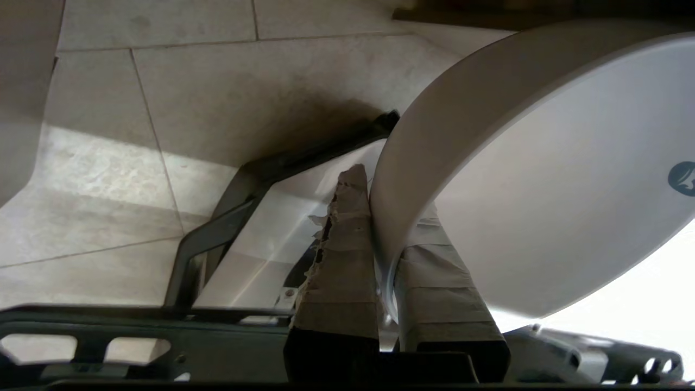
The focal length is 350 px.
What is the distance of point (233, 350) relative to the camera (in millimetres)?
233

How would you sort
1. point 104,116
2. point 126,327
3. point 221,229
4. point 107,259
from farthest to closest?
point 107,259 > point 104,116 > point 221,229 > point 126,327

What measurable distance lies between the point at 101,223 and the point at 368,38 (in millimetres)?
555

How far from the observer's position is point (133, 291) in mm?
687

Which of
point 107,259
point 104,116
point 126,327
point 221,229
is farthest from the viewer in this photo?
point 107,259

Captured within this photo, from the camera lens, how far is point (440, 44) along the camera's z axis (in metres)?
0.577

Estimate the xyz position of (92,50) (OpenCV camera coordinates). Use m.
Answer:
(-0.358, -0.206, 0.485)

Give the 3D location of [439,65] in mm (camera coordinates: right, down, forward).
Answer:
(167, -246, 650)

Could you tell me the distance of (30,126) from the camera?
47.9cm

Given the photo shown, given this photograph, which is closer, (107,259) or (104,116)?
(104,116)

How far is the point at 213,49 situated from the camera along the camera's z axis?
530 mm

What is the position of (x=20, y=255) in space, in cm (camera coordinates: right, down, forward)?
(-55.3, 9.5, 58.6)

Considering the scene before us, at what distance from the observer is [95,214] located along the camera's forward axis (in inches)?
23.22

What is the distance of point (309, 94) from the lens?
0.603 m

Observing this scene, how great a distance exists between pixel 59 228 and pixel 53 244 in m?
0.034

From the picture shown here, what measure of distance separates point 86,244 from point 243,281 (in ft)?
1.198

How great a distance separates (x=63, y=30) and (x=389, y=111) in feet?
1.642

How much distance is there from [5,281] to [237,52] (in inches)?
22.18

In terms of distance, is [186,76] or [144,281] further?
[144,281]

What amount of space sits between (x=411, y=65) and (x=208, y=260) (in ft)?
1.544

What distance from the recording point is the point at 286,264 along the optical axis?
456 millimetres

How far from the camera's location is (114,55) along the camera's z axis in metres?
0.495

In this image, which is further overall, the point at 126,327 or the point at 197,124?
the point at 197,124
